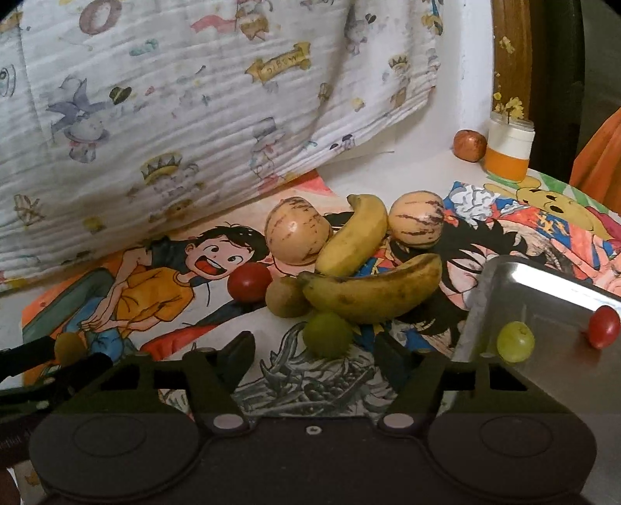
From the metal tray at column 543, row 295 to the small brown fruit at column 285, row 296 it is 20.6 cm.
Measured from the camera, the jar at column 509, row 150 is 34.7 cm away.
By my estimate, point column 365, row 359 is 16.0 cm from the camera.
